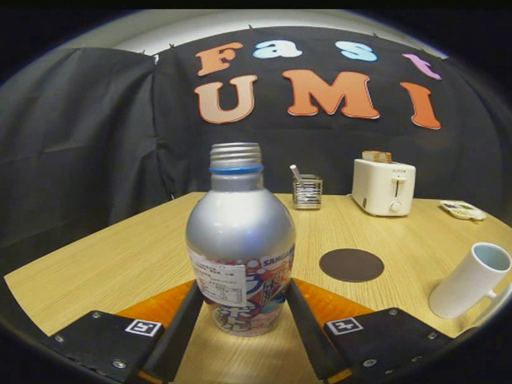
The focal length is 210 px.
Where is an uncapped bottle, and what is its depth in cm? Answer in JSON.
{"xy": [241, 241], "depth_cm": 10.3}
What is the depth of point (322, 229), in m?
0.390
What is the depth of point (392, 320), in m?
0.061
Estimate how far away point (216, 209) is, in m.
0.110
